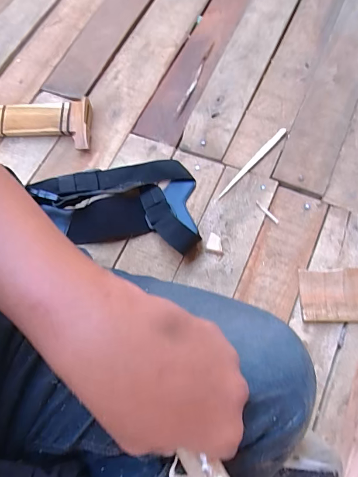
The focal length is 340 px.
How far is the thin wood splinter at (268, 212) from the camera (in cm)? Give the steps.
Edges: (255, 202), (278, 224)
Real size: about 5.0 cm
Size in pixels = sqrt((278 - 255)^2 + (224 - 202)^2) = 32 px
Depth = focal length * real size / size in pixels = 340 * 5.0 / 32 = 53.1 cm
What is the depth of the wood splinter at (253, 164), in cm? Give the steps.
Edges: (218, 195), (286, 128)
Real size: about 15.9 cm
Size in pixels = sqrt((286 - 218)^2 + (195 - 128)^2) = 95 px
Depth = focal length * real size / size in pixels = 340 * 15.9 / 95 = 56.9 cm
